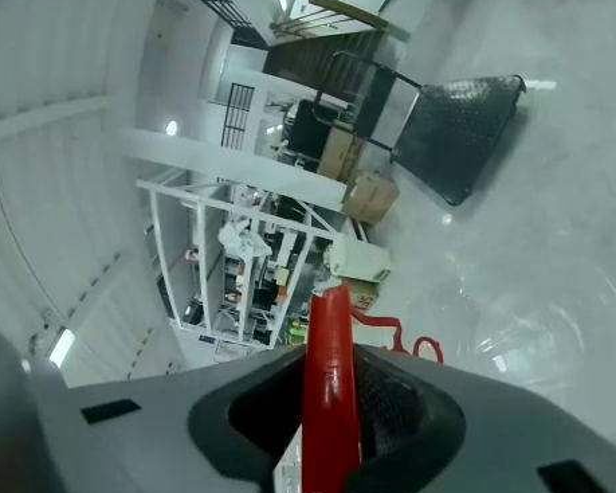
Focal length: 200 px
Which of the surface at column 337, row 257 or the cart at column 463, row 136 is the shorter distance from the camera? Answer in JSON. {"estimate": "cart at column 463, row 136"}
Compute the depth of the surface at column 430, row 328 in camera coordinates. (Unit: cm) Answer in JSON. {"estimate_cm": 88}
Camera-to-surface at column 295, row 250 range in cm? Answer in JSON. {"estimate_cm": 163}
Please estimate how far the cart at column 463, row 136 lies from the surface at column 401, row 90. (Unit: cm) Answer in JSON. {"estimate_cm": 115}
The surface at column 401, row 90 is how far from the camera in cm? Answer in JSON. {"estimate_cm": 140}
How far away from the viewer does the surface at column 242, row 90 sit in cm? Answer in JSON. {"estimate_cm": 610}
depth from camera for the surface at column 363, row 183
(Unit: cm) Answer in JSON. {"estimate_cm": 149}
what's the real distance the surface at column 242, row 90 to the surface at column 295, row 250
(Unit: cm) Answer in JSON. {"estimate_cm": 746}
